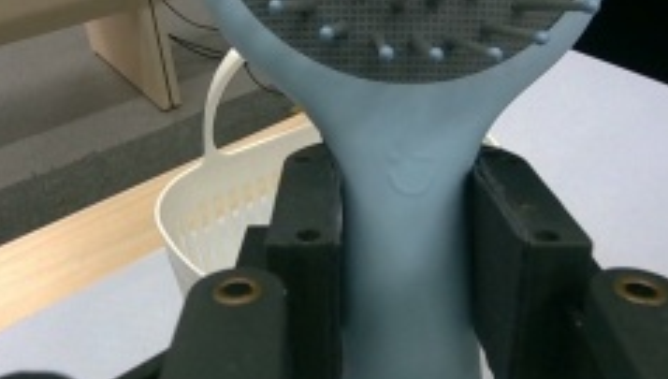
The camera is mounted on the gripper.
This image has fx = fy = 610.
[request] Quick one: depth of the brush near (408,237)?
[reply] ~92 millimetres
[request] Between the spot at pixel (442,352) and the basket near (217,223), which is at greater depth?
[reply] the basket near (217,223)
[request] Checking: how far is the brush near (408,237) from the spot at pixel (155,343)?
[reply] ~277 millimetres
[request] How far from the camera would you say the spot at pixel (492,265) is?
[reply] ~86 millimetres
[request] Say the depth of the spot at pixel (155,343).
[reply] ~336 millimetres
